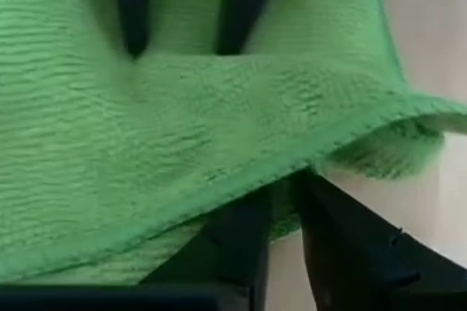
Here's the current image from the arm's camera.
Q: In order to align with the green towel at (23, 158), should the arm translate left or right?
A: left
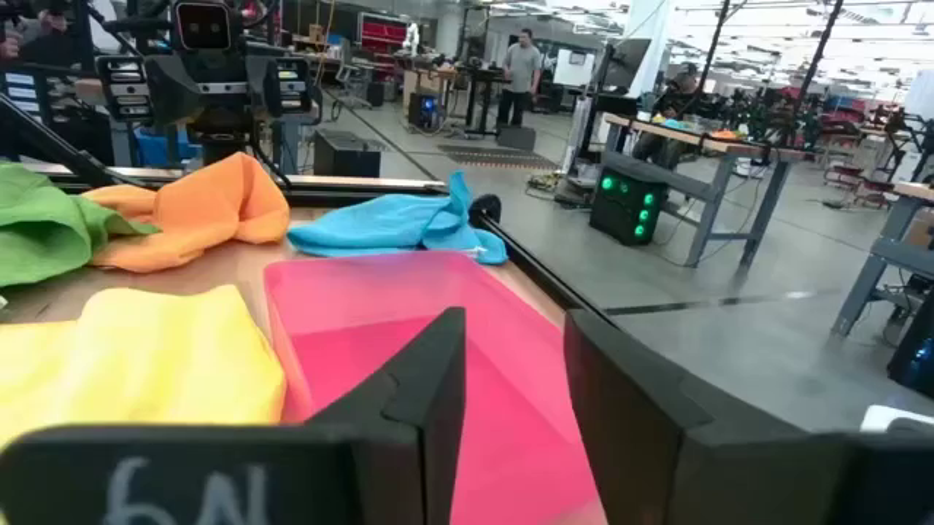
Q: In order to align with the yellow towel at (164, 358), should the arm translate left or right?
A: left
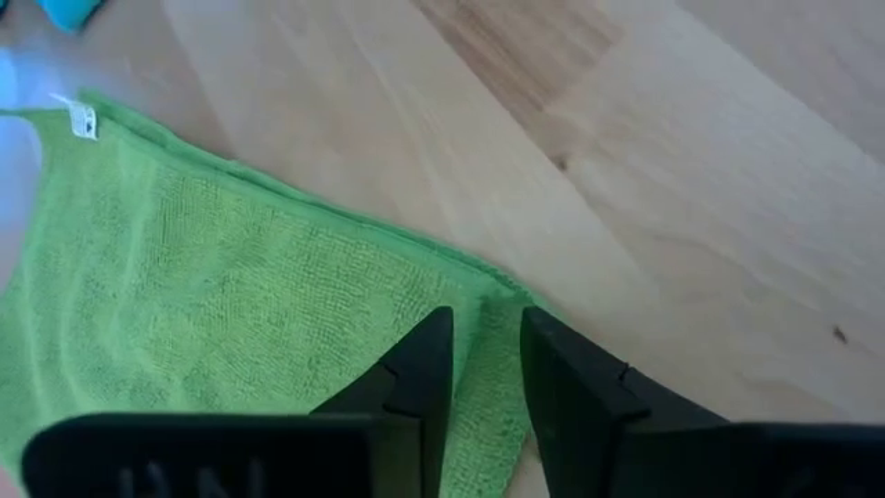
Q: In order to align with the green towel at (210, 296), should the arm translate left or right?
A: left
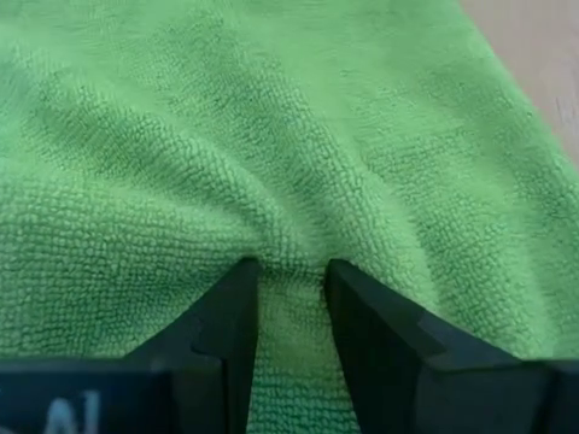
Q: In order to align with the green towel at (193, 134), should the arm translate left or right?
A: left
